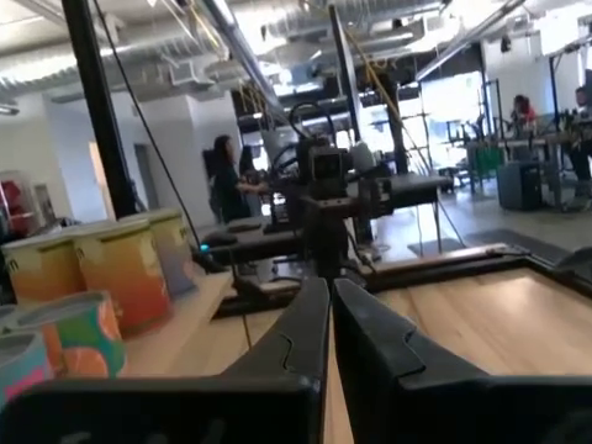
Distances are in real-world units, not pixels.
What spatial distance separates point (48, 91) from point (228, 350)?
16.962ft

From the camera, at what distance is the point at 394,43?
17.533 feet

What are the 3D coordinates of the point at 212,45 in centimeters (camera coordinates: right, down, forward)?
(-95.9, -204.1, 461.2)

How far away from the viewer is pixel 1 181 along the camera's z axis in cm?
452.6

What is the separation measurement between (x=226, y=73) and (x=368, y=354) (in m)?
5.524

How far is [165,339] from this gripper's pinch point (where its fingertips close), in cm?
26.4

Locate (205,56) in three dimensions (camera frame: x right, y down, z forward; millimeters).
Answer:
(-1109, -2032, 4900)

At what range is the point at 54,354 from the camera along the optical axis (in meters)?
0.247

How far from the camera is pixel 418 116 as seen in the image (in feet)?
18.353

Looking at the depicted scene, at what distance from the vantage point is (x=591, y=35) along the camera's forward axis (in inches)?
189.72

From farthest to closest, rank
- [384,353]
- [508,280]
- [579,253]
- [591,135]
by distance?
[591,135] > [508,280] > [579,253] > [384,353]

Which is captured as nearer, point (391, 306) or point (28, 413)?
point (28, 413)

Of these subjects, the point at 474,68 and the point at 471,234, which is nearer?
the point at 471,234

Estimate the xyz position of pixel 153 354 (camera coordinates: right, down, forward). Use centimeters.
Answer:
(-11.0, 10.3, 30.8)

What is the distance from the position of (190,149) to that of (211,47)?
1305mm

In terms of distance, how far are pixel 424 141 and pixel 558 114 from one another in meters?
1.603

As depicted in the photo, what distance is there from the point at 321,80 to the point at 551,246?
3.384 m

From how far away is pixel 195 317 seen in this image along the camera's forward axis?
37.9 cm

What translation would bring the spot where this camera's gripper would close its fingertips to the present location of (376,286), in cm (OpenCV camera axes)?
(14.5, 10.6, 66.4)

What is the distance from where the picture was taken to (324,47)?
5.096 metres

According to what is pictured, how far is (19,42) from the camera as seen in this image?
161.54 inches

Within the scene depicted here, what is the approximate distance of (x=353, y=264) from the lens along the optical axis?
0.785m

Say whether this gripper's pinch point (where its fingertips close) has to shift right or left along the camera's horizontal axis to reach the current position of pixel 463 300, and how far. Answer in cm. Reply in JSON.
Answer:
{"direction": "right", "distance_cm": 26.6}

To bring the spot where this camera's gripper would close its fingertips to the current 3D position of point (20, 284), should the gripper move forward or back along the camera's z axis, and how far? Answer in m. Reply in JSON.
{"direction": "forward", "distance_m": 0.242}

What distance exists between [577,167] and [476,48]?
2.139 metres

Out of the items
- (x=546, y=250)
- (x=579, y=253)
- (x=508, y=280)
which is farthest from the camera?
(x=546, y=250)
